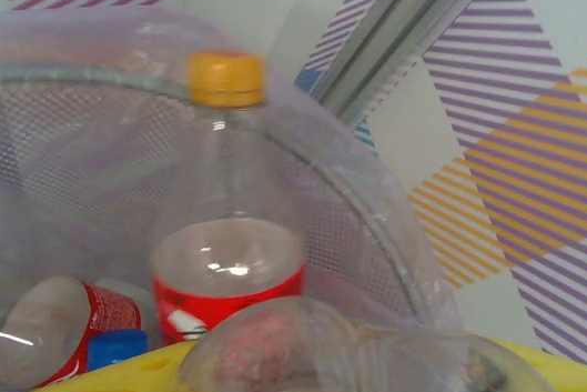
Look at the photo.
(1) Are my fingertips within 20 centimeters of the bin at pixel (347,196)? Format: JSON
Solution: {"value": true}
